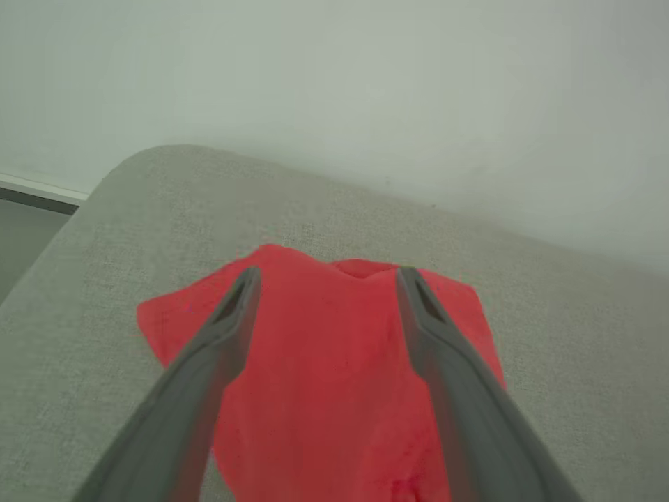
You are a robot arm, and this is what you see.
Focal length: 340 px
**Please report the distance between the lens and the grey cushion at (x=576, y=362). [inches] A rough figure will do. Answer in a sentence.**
From where the picture was taken, the grey cushion at (x=576, y=362) is about 13 in away.

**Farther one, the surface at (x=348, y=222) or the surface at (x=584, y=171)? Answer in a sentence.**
Of the two, the surface at (x=348, y=222) and the surface at (x=584, y=171), the farther is the surface at (x=584, y=171).

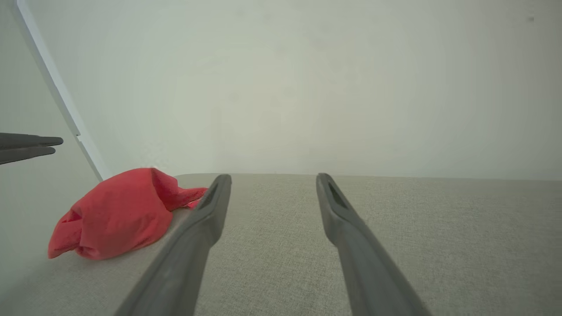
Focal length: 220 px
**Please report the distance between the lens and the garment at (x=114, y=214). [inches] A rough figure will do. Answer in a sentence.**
From where the picture was taken, the garment at (x=114, y=214) is about 10 in away.

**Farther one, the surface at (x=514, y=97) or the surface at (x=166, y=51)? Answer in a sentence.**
Of the two, the surface at (x=514, y=97) and the surface at (x=166, y=51), the farther is the surface at (x=166, y=51).

